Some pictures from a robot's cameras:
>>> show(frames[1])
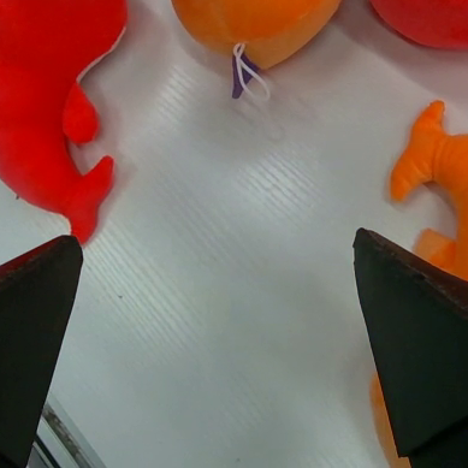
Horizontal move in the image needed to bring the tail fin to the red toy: left.
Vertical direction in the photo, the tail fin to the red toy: up.
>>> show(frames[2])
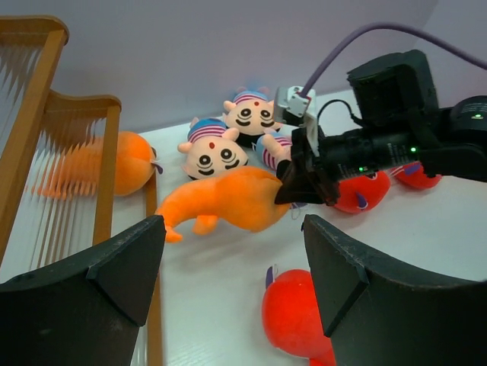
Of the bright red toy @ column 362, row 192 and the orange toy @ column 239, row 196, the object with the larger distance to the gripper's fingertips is the bright red toy.
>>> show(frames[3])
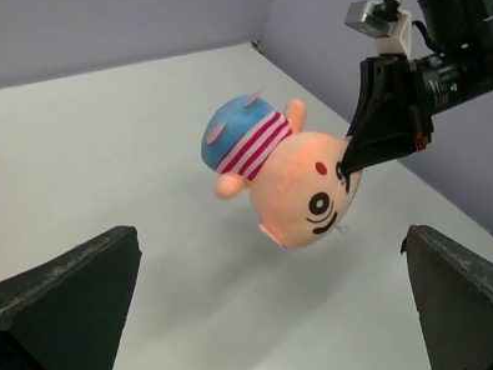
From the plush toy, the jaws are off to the right as seen in the photo.
